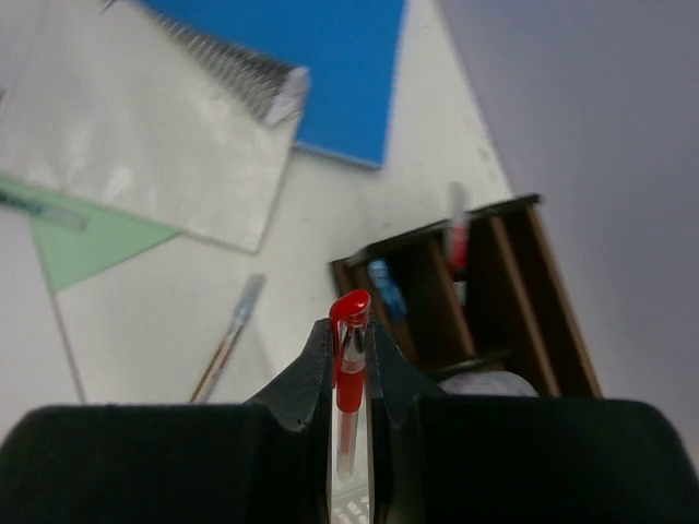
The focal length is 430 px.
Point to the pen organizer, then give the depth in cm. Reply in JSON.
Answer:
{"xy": [481, 296], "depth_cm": 34.2}

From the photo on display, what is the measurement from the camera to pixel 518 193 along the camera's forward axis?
1.564ft

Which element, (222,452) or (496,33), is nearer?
(222,452)

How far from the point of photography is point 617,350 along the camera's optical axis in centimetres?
41.7

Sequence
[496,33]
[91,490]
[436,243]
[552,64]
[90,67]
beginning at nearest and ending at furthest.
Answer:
[91,490], [436,243], [90,67], [552,64], [496,33]

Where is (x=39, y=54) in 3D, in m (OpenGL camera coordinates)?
(-0.257, 0.172, -0.347)

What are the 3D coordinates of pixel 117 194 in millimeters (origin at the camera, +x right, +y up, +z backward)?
(-197, 58, -354)

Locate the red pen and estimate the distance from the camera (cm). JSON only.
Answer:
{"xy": [348, 377], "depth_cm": 14.0}

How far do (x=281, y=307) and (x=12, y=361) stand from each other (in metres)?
0.205

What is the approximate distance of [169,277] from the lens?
36.2 cm

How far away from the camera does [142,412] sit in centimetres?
3.4

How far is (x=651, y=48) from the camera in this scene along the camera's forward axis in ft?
1.044

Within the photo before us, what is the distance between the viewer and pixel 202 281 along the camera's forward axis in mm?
370

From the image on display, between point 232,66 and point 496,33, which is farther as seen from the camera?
point 496,33

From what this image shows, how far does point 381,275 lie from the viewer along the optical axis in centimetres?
32.7

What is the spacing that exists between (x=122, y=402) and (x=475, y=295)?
0.292 metres

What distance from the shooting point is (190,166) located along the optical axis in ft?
1.213

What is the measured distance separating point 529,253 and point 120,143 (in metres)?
0.344

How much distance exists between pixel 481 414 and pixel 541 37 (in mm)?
458
